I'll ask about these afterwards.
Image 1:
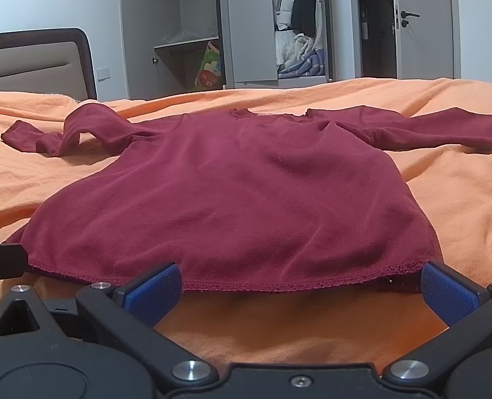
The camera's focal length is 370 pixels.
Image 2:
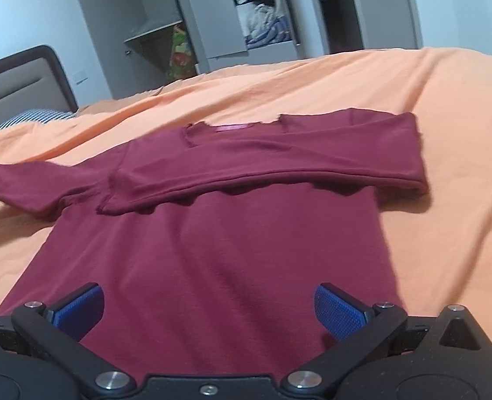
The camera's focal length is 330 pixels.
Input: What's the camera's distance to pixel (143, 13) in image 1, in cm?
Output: 300.0
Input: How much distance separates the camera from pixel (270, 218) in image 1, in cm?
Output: 25.1
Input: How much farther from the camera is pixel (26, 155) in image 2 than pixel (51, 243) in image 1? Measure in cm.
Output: 46.3
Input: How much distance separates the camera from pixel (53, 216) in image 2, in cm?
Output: 38.8
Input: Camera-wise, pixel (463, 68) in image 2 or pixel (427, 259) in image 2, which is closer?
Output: pixel (427, 259) in image 2
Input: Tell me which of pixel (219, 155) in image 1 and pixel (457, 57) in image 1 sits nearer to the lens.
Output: pixel (219, 155) in image 1
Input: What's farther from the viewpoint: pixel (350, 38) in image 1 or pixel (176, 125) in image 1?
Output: pixel (350, 38) in image 1
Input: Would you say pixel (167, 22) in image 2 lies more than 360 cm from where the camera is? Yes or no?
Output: no
